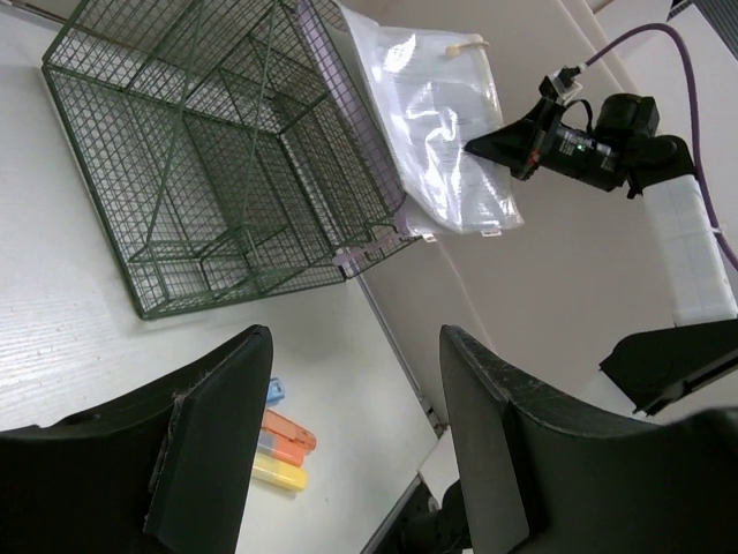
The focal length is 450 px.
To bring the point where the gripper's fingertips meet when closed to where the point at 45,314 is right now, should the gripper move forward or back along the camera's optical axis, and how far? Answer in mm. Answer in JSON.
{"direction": "forward", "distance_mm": 219}

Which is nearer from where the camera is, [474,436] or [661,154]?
[474,436]

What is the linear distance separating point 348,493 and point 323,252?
38.3cm

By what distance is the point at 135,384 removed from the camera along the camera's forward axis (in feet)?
1.33

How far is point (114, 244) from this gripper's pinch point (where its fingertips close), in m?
0.39

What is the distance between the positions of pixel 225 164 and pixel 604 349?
0.66 meters

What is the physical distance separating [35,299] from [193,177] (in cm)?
27.0

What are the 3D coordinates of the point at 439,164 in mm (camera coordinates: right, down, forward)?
(82, -145, 548)

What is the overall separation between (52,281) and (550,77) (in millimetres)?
612

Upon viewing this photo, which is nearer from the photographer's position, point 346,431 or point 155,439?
point 155,439

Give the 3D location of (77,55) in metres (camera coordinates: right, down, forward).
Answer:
(-0.343, -0.265, 0.520)

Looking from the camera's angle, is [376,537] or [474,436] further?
[376,537]

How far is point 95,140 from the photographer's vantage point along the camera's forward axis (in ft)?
1.60

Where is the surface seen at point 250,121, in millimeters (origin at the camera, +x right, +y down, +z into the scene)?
(-206, -274, 763)

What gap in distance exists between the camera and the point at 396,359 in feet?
2.64

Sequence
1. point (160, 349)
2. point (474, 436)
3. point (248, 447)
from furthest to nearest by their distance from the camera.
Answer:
1. point (160, 349)
2. point (248, 447)
3. point (474, 436)

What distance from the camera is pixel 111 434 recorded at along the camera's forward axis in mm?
60

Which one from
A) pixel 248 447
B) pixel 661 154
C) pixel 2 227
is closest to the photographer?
pixel 248 447

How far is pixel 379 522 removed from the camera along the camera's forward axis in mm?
577

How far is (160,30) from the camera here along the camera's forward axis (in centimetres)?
60.6

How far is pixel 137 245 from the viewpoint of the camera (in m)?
0.47

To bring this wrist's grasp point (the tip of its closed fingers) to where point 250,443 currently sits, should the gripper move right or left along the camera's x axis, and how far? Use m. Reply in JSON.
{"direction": "left", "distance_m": 0.027}

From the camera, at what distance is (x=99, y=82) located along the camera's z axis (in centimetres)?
52.9

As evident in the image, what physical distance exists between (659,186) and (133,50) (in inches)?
27.06

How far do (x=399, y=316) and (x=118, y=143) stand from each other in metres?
0.55

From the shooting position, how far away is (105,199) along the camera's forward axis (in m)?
0.46

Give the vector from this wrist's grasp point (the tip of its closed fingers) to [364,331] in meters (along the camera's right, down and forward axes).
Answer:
(-0.007, 0.065, 0.613)
